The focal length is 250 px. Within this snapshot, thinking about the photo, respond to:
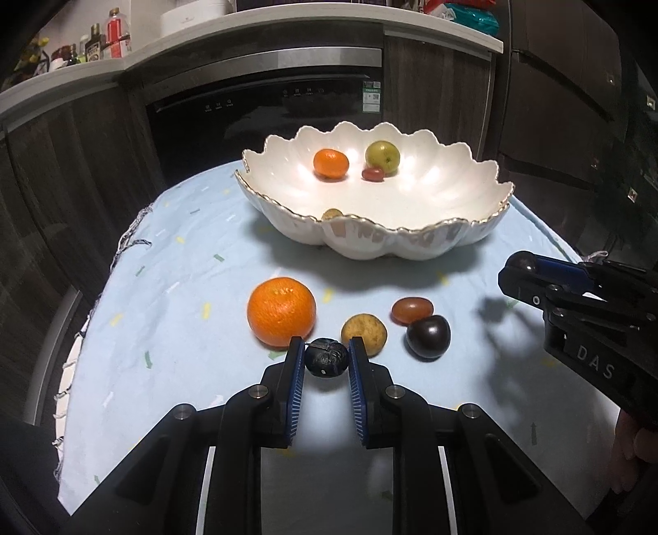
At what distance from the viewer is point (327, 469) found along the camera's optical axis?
0.344 ft

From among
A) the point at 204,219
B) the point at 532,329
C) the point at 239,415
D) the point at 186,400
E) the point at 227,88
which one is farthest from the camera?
the point at 227,88

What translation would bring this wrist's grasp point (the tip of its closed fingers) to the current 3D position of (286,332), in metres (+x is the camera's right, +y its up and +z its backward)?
(-0.023, 0.004, -0.014)

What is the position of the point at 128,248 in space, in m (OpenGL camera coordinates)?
(-0.241, 0.038, -0.237)

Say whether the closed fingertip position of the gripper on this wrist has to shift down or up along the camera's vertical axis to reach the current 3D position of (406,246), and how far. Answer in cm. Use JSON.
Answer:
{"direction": "up", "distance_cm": 5.7}

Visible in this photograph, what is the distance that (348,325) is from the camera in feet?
0.488

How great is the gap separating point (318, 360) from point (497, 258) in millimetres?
208

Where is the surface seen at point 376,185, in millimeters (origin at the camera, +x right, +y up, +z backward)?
(65, 120, -301)

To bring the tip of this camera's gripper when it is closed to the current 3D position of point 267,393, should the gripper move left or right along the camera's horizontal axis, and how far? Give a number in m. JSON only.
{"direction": "left", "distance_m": 0.019}

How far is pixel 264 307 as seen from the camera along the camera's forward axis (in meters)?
0.145

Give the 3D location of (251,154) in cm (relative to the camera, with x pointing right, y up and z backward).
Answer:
(-8.1, 13.6, -24.3)

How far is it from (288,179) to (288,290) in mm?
192

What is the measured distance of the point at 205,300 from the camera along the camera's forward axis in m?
0.188

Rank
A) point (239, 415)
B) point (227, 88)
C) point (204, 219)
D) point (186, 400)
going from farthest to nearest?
1. point (227, 88)
2. point (204, 219)
3. point (186, 400)
4. point (239, 415)

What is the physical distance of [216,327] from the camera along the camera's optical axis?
0.170m

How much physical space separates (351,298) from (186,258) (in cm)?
16.6

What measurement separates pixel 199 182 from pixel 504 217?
0.458m

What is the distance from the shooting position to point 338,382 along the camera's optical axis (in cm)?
14.2

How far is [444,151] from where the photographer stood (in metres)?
0.285

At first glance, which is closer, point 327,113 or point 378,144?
point 378,144

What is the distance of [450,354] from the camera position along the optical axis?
0.485 feet

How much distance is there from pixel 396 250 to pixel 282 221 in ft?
0.267

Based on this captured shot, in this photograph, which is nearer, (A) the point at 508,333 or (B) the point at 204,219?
(A) the point at 508,333

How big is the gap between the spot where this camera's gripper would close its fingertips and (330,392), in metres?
0.032

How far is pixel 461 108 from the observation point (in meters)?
0.490

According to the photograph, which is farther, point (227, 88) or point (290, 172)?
point (227, 88)

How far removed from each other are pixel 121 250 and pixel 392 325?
30.9cm
